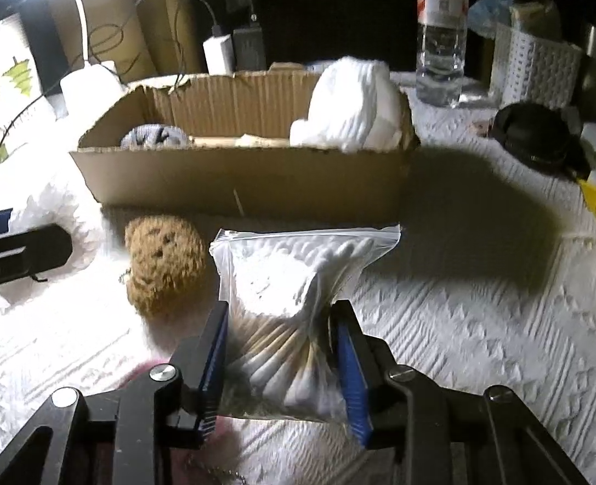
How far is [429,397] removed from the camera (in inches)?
2.75

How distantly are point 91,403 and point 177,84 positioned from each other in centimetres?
31.0

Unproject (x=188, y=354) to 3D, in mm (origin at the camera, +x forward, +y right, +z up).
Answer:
(89, -31, -32)

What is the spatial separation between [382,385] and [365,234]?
0.209ft

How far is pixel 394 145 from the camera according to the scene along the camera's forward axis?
0.20 metres

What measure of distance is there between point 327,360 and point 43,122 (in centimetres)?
54.1

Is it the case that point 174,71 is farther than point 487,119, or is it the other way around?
point 174,71

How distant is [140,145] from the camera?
0.902 feet

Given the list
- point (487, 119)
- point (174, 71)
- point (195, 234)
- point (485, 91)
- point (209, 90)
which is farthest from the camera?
point (174, 71)

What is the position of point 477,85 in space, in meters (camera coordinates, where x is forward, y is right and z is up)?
(0.417, 0.274, 0.230)

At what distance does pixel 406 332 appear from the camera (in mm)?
179

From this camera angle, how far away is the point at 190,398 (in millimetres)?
73

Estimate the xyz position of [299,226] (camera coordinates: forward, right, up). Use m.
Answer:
(0.241, 0.001, 0.012)

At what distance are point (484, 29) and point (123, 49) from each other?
2.061 ft

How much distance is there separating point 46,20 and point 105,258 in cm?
57.4

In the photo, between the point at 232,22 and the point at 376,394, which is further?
the point at 232,22

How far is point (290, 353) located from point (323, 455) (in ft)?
0.25

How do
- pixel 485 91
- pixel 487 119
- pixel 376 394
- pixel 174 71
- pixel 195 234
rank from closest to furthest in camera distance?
pixel 376 394 → pixel 195 234 → pixel 487 119 → pixel 485 91 → pixel 174 71

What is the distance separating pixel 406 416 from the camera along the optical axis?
70 mm

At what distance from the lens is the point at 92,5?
40.8 centimetres

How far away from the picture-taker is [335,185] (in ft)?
0.68

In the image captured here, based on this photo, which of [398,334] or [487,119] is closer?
[398,334]

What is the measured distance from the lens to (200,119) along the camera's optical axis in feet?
1.04
